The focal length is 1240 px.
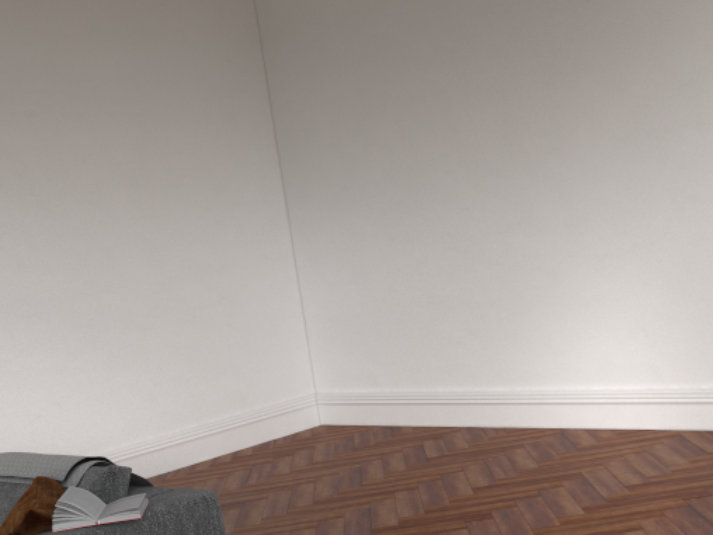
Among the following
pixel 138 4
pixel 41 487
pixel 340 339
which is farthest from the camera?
pixel 340 339

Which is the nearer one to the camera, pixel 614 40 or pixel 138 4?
pixel 614 40

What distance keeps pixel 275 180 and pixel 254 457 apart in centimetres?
210

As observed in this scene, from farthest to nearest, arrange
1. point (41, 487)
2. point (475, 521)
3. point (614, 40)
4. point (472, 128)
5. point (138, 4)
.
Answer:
point (138, 4) → point (472, 128) → point (614, 40) → point (475, 521) → point (41, 487)

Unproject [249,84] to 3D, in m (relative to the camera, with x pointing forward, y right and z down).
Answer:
(9.08, -0.77, -1.30)

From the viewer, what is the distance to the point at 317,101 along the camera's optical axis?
29.1ft

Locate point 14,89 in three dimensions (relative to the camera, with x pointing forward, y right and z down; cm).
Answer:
(774, -210, -109)

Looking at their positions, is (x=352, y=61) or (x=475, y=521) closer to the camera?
(x=475, y=521)

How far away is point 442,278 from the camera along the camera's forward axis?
8.27 metres

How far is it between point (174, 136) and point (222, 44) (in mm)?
830

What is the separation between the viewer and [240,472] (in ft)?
25.7

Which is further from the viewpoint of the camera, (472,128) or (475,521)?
(472,128)

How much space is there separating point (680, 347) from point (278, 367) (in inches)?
123

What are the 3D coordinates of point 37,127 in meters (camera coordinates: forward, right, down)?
(7.82, -1.99, -0.87)

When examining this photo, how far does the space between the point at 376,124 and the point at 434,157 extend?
0.55m

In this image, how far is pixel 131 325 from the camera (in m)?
8.18

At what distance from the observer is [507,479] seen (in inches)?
257

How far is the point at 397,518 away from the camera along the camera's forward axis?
19.7 feet

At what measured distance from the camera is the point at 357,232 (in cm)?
876

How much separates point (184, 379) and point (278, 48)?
2488 mm

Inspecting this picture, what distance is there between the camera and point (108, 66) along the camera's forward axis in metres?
8.24

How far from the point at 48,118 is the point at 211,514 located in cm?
440

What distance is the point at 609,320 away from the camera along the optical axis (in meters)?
7.39
